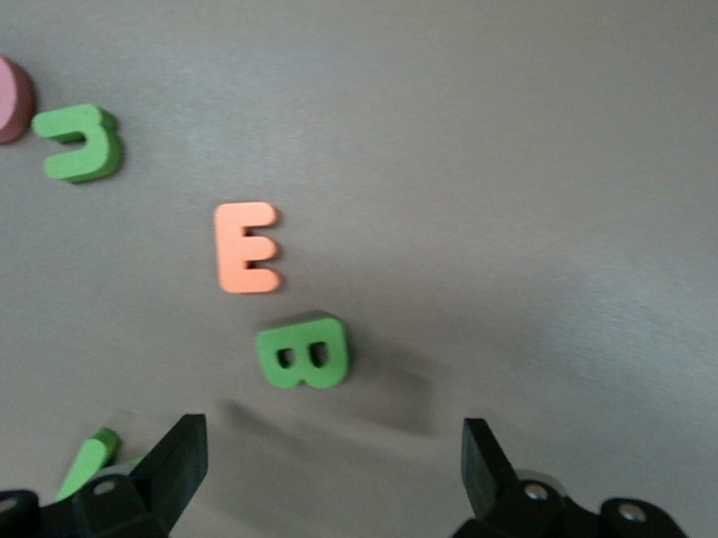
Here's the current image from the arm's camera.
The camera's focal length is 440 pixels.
Is the camera more than 8 cm away from the spot at pixel (480, 131)? Yes
So is the spot at pixel (479, 140) further from the camera than 7 cm, would you say? Yes
How far into the scene is the spot at pixel (672, 64), counting from the camera (centimetres)? 15.4 cm
please estimate depth for the spot at pixel (355, 364)
Give it in centimetres. 16.5 cm
If you measured straight from the spot at pixel (399, 188) to the spot at pixel (480, 131) with a ruler, what would you get (centimetres)? 3.5 cm
How far away does the spot at pixel (154, 66) sit from the point where this was shot (centimetres)? 15.5 cm
